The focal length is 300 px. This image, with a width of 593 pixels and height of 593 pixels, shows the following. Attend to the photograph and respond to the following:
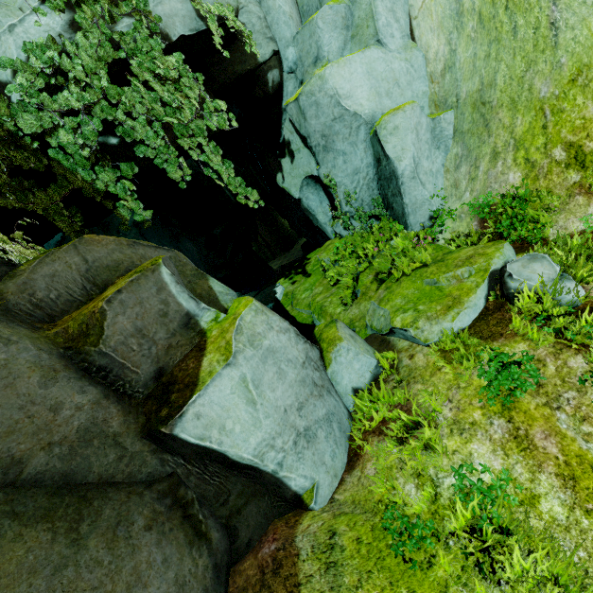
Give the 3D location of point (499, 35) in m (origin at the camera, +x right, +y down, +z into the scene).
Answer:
(4.03, -5.17, 5.99)

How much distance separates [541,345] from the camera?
3671 mm

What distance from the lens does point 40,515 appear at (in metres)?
2.21

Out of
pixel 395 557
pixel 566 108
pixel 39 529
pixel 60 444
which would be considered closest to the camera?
pixel 39 529

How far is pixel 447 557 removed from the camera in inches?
111

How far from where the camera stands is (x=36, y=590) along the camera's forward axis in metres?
1.91

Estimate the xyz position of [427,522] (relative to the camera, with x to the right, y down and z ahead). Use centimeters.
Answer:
(136, 236, 317)

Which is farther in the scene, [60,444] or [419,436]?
[419,436]

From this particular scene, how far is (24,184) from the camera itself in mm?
4718

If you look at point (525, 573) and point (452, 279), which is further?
point (452, 279)

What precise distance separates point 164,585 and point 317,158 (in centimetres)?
896

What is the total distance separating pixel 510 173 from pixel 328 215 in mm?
5278

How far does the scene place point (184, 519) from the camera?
2.76 m

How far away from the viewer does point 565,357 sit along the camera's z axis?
12.0 ft

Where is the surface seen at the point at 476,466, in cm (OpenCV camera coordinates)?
(198, 188, 336)

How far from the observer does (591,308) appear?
3939 millimetres

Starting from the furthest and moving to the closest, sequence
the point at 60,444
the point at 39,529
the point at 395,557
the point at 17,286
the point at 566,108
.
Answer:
the point at 566,108 → the point at 17,286 → the point at 395,557 → the point at 60,444 → the point at 39,529

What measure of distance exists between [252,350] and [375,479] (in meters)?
2.10

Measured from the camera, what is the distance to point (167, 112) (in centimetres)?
485

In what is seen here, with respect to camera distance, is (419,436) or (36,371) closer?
(36,371)

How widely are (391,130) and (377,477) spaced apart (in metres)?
6.92

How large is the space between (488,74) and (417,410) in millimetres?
7032

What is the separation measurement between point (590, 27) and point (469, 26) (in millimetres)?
2086
